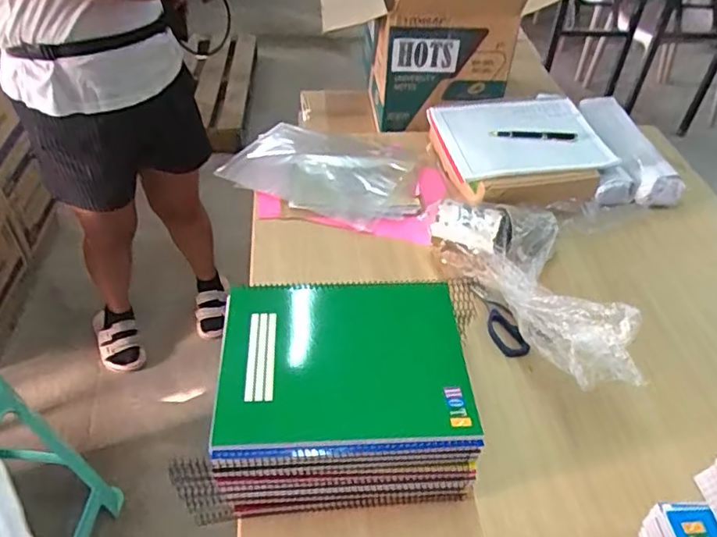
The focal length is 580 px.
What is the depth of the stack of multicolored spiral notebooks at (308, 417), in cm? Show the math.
Opposite edges: (169, 466), (476, 466)
Physical span ≈ 34.4 cm
Apparent span = 476 − 169 = 307 px
Depth = focal length × physical span / apparent span = 580 × 34.4 / 307 = 65.0 cm
